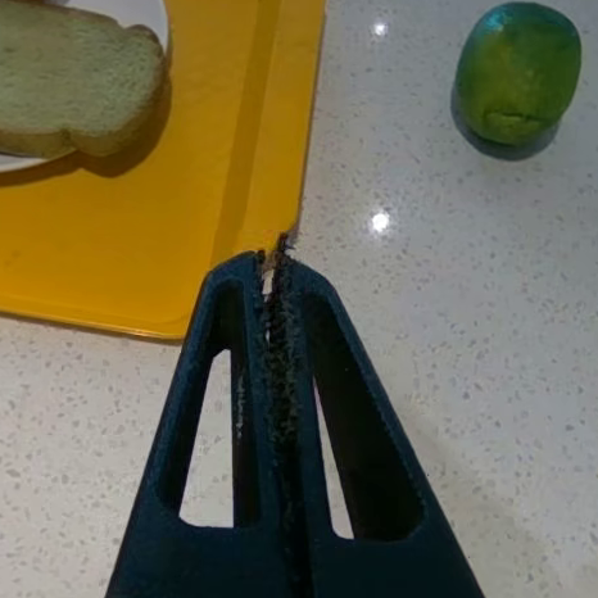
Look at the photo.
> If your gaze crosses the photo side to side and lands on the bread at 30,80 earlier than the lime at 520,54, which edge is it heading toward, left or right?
right
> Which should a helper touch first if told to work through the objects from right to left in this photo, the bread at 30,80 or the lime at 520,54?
the lime
